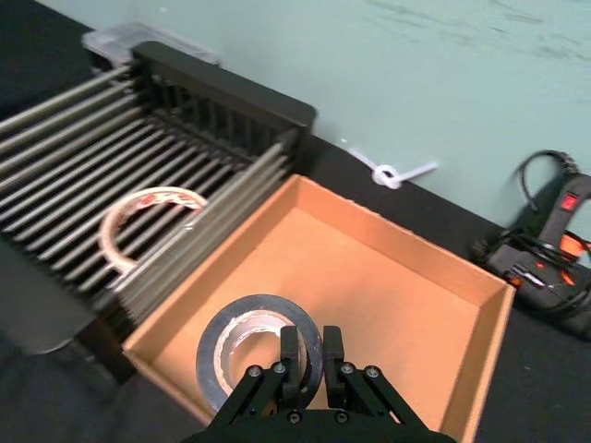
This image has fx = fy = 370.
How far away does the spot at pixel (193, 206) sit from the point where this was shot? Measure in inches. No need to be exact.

About 13 in

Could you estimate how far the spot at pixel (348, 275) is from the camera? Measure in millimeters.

About 314 mm

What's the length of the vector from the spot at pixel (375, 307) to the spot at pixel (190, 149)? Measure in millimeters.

About 250 mm

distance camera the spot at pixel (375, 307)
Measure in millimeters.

About 296 mm

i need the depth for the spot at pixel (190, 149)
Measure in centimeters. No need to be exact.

About 39 cm

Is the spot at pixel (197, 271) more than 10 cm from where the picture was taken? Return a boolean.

True

